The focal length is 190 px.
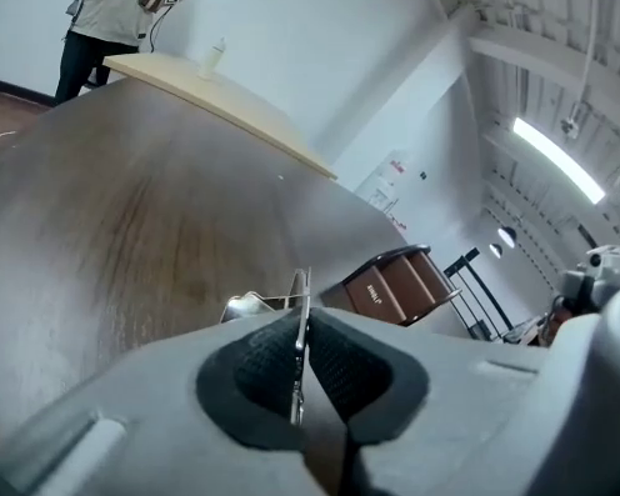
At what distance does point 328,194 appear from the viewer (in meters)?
0.545

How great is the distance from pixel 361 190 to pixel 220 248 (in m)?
2.329

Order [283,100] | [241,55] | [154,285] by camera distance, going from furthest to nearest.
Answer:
[283,100] > [241,55] > [154,285]

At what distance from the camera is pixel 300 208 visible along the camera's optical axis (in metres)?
0.369

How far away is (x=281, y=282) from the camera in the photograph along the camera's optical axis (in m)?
0.217

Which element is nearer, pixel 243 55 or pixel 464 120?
pixel 243 55

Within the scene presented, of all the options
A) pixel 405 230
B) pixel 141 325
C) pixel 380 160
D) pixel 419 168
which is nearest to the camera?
pixel 141 325

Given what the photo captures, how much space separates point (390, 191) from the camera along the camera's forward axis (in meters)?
2.160

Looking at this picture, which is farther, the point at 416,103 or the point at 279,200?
the point at 416,103

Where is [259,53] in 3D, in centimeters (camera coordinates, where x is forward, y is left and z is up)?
(89.0, 36.1, 136.3)

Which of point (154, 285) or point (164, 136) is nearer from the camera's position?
point (154, 285)

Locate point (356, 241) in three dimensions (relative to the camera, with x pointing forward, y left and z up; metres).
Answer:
(0.447, -0.112, 0.014)

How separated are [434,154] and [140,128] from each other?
3.258m

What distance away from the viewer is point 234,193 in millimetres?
259

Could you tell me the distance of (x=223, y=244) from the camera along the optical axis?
193 mm

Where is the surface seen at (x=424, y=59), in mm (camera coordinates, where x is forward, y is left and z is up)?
(992, -1015, 1575)

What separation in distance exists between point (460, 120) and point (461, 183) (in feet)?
5.532

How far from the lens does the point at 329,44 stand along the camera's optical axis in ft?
3.106

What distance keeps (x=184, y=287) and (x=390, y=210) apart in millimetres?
3356

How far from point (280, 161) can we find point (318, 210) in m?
0.181

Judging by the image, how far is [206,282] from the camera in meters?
0.156

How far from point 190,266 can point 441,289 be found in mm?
333

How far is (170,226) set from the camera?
15.9cm
